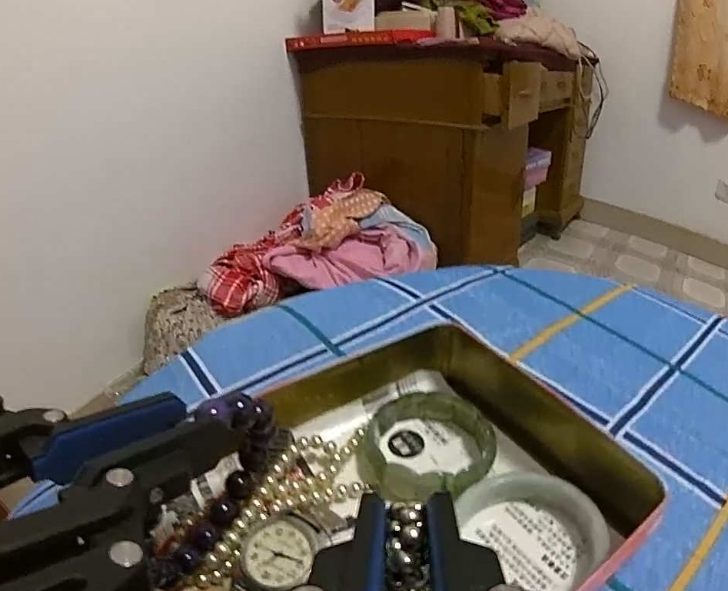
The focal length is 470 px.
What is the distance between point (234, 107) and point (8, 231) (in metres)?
0.654

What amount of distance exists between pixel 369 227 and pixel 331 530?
1.079 m

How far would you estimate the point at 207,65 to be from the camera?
1.063m

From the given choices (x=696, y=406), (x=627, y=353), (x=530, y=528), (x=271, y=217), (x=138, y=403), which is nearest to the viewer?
(x=138, y=403)

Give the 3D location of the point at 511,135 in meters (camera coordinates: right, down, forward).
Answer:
(0.382, -0.444, 1.181)

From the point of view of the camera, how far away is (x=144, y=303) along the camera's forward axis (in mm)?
1130

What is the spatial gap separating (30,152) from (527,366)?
3.331 feet

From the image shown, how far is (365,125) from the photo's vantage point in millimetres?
1250

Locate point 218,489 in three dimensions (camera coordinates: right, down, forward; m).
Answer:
(-0.069, 0.087, 0.197)

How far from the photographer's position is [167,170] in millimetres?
1077

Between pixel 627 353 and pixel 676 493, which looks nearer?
pixel 676 493

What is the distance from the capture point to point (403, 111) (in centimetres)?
116.0

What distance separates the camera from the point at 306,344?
0.297 meters

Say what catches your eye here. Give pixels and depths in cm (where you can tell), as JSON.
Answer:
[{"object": "dark metallic bead strand", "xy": [407, 567]}, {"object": "tin", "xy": [568, 433], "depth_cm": 18.7}, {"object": "pale jade bangle", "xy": [530, 532]}, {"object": "green segmented bangle", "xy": [426, 448]}, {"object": "pearl strand", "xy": [291, 486]}, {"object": "wristwatch", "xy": [280, 552], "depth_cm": 16.5}]

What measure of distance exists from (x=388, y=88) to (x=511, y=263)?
0.691 meters

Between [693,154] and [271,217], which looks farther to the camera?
[693,154]

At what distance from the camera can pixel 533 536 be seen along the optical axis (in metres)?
0.176

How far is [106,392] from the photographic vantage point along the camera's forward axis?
1.075 m
